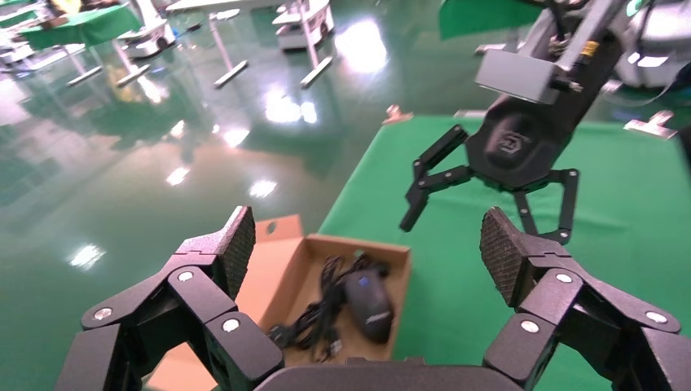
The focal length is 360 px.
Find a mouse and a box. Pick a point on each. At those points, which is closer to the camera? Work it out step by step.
Mouse: at (367, 299), depth ≈ 49.2 cm
Box: at (279, 289), depth ≈ 54.7 cm
Compare the depths: 49.2 < 54.7
Closer: mouse
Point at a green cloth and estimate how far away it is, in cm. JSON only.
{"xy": [629, 244], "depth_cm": 52.3}
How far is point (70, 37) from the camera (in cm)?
350.4
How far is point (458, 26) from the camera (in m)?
1.597
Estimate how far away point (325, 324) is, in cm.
51.4
